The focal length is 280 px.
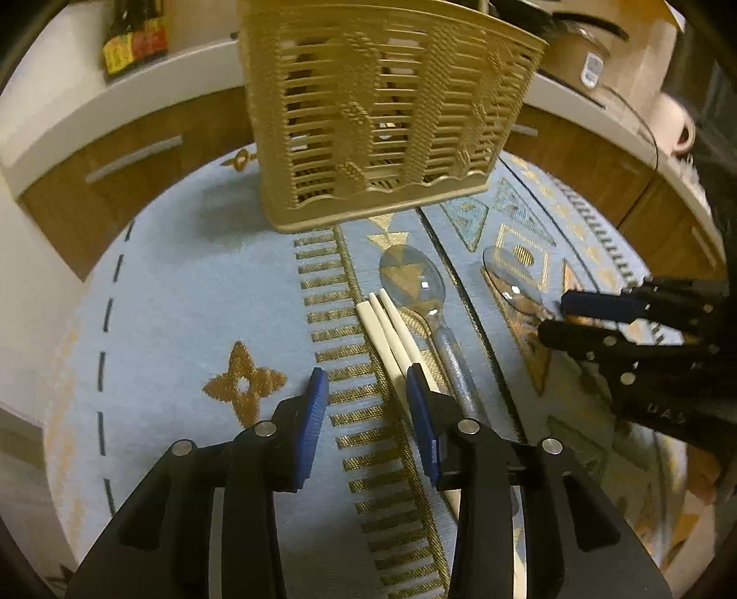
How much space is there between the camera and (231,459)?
0.060 m

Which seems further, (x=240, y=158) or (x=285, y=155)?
(x=240, y=158)

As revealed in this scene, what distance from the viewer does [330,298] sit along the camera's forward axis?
153mm

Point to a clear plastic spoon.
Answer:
[414,281]

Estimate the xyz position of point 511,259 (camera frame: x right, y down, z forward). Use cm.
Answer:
(10.1, -3.2, 18.0)

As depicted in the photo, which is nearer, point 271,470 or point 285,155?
point 271,470

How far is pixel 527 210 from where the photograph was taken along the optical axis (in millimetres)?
213

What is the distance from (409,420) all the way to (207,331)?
0.377 feet

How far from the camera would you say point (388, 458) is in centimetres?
11.4

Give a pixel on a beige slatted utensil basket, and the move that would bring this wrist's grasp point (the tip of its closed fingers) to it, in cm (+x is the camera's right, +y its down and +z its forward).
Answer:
(382, 120), offset (0.8, -13.2, -0.4)

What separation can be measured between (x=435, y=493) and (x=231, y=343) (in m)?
0.124

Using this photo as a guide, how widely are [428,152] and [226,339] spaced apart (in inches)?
6.36

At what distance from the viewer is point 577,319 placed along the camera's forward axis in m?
0.162

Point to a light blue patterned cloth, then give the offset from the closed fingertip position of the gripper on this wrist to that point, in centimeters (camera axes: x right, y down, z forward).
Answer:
(184, 300), offset (-11.1, -3.8, 1.4)

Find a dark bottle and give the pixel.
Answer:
[134,41]

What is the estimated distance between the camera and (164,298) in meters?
0.144

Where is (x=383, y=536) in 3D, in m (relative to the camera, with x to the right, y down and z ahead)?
(0.007, 0.102, 0.095)

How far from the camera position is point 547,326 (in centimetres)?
14.2

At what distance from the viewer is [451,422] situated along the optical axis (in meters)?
0.080

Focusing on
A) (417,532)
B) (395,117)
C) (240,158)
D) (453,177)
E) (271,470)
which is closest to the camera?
(271,470)

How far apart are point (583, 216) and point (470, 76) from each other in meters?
0.209
